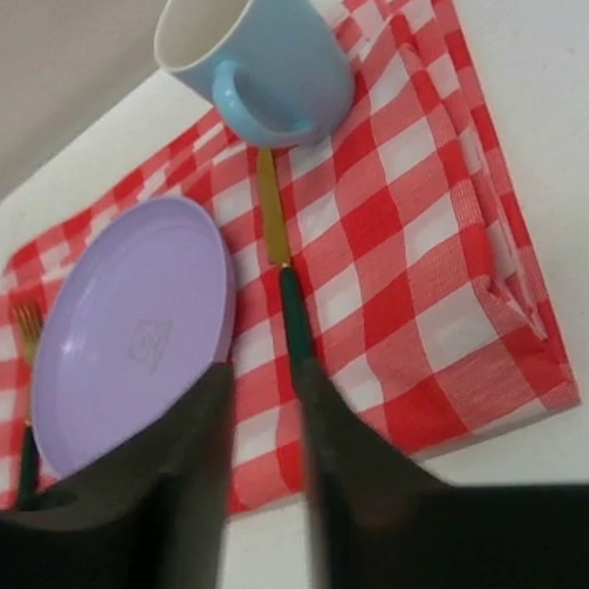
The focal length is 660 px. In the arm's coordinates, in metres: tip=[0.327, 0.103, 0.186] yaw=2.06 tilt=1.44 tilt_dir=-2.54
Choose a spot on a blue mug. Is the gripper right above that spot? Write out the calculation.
Blue mug: at (240, 37)
Where the gripper would land: (538, 493)
Gap right in the picture ≈ -0.064 m
Gap up in the picture ≈ 0.212 m
Picture right, in the arm's axes = (cos(yaw), sin(yaw)) = (cos(2.06), sin(2.06)) = (-0.470, 0.883)
Picture up, in the arm's axes = (-sin(yaw), cos(yaw)) = (-0.883, -0.470)
Move = gap right · picture right + gap up · picture up = -0.064 · (-0.470, 0.883) + 0.212 · (-0.883, -0.470) = (-0.157, -0.156) m
Goal = tip + move = (0.327, 0.103) + (-0.157, -0.156) = (0.170, -0.053) m
Length of the move = √((-0.157)² + (-0.156)²) = 0.221 m
Lined up (within 0.02 m)? 0.221 ≥ 0.02, so no
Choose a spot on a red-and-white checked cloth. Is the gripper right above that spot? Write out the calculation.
Red-and-white checked cloth: at (439, 343)
Where the gripper would land: (538, 493)
Gap right in the picture ≈ -0.019 m
Gap up in the picture ≈ 0.060 m
Picture right, in the arm's axes = (cos(yaw), sin(yaw)) = (cos(2.06), sin(2.06)) = (-0.470, 0.883)
Picture up, in the arm's axes = (-sin(yaw), cos(yaw)) = (-0.883, -0.470)
Move = gap right · picture right + gap up · picture up = -0.019 · (-0.470, 0.883) + 0.060 · (-0.883, -0.470) = (-0.044, -0.045) m
Goal = tip + move = (0.327, 0.103) + (-0.044, -0.045) = (0.283, 0.058) m
Length of the move = √((-0.044)² + (-0.045)²) = 0.063 m
Lined up (within 0.02 m)? 0.063 ≥ 0.02, so no
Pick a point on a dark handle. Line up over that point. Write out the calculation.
Dark handle: at (298, 335)
Where the gripper would land: (538, 493)
Gap right in the picture ≈ -0.102 m
Gap up in the picture ≈ 0.094 m
Picture right, in the arm's axes = (cos(yaw), sin(yaw)) = (cos(2.06), sin(2.06)) = (-0.470, 0.883)
Picture up, in the arm's axes = (-sin(yaw), cos(yaw)) = (-0.883, -0.470)
Move = gap right · picture right + gap up · picture up = -0.102 · (-0.470, 0.883) + 0.094 · (-0.883, -0.470) = (-0.035, -0.134) m
Goal = tip + move = (0.327, 0.103) + (-0.035, -0.134) = (0.292, -0.031) m
Length of the move = √((-0.035)² + (-0.134)²) = 0.138 m
Already lined up (within 0.02 m)? 0.138 ≥ 0.02, so no
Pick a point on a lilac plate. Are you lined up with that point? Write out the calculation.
Lilac plate: at (141, 320)
Where the gripper would land: (538, 493)
Gap right in the picture ≈ -0.243 m
Gap up in the picture ≈ 0.151 m
Picture right, in the arm's axes = (cos(yaw), sin(yaw)) = (cos(2.06), sin(2.06)) = (-0.470, 0.883)
Picture up, in the arm's axes = (-sin(yaw), cos(yaw)) = (-0.883, -0.470)
Move = gap right · picture right + gap up · picture up = -0.243 · (-0.470, 0.883) + 0.151 · (-0.883, -0.470) = (-0.019, -0.286) m
Goal = tip + move = (0.327, 0.103) + (-0.019, -0.286) = (0.308, -0.183) m
Length of the move = √((-0.019)² + (-0.286)²) = 0.287 m
Lined up (within 0.02 m)? 0.287 ≥ 0.02, so no
